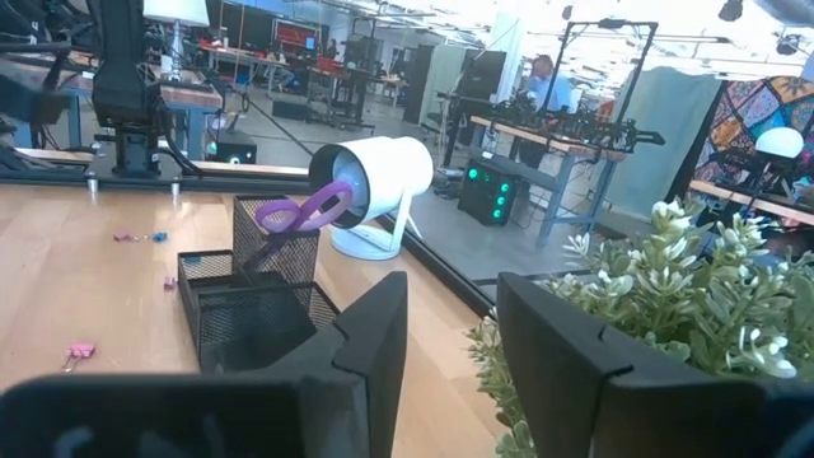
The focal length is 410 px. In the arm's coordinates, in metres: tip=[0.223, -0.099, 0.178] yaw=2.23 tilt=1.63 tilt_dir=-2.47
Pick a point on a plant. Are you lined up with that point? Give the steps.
Plant: at (688, 305)
Spot straight below the gripper: below the picture
Gap right in the picture ≈ 0.098 m
Gap up in the picture ≈ 0.039 m
Picture right, in the arm's axes = (cos(yaw), sin(yaw)) = (cos(2.23), sin(2.23)) = (-0.612, 0.790)
Picture up, in the arm's axes = (-sin(yaw), cos(yaw)) = (-0.790, -0.612)
Move = gap right × picture right + gap up × picture up = 0.098 × (-0.612, 0.790) + 0.039 × (-0.790, -0.612) = (-0.091, 0.054) m
Target = tip + move = (0.223, -0.099) + (-0.091, 0.054) = (0.132, -0.045) m
Distance to move = √((-0.091)² + 0.054²) = 0.106 m
Lined up (within 0.02 m)? 0.106 ≥ 0.02, so no
